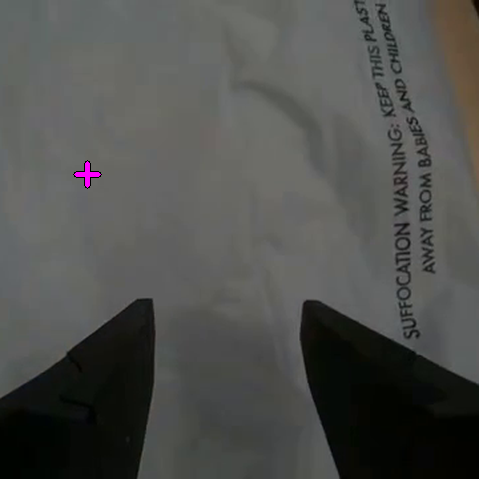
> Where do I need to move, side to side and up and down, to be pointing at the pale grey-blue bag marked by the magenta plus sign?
left by 5.5 cm; up by 1.4 cm
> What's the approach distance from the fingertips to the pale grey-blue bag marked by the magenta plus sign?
~10.2 cm
